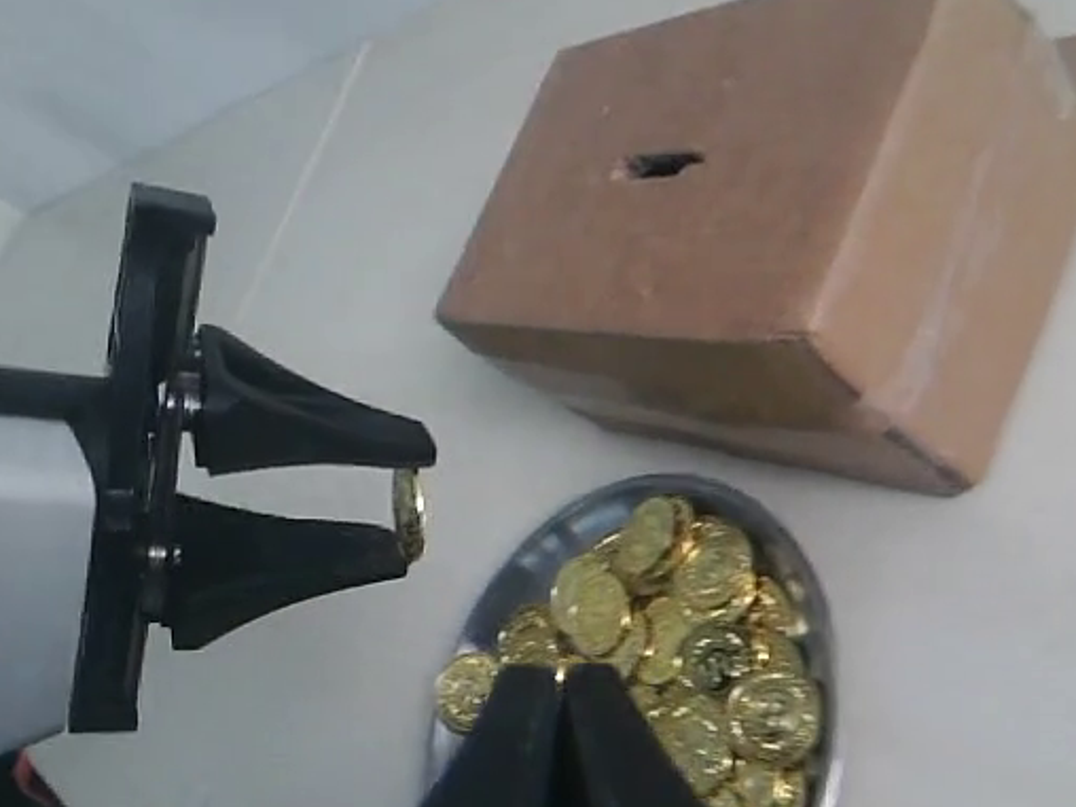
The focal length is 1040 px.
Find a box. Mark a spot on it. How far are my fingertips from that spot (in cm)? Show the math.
Where the fingertips would meet: at (550, 730), depth ≈ 12.0 cm
Box: at (776, 234), depth ≈ 29.7 cm
Forward = object depth − fingertip depth = 29.7 − 12.0 = 17.7 cm
Right of the fingertips ≈ 6.3 cm
Down from the fingertips ≈ -9.4 cm
Distance = √(forward² + right² + down²) = √(17.7² + 6.3² + (-9.4)²) = 21.0 cm
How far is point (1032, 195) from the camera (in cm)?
33.3
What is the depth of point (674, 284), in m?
0.32
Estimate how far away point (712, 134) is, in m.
0.34
